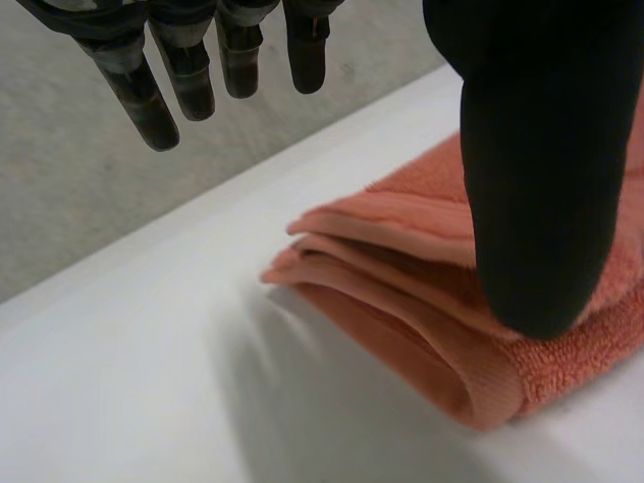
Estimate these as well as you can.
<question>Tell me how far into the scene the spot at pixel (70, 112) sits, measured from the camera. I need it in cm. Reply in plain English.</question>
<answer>From the lens, the spot at pixel (70, 112) is about 55.1 cm away.</answer>
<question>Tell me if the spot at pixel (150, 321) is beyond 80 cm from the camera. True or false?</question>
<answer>False</answer>
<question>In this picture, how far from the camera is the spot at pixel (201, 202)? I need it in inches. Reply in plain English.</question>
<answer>The spot at pixel (201, 202) lies at roughly 24.0 in from the camera.</answer>
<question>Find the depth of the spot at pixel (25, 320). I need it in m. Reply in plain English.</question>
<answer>Measured from the camera, the spot at pixel (25, 320) is 0.472 m away.</answer>
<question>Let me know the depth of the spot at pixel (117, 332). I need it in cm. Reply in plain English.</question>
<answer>Seen from the camera, the spot at pixel (117, 332) lies at a depth of 34.7 cm.</answer>
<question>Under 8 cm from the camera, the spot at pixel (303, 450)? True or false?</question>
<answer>False</answer>
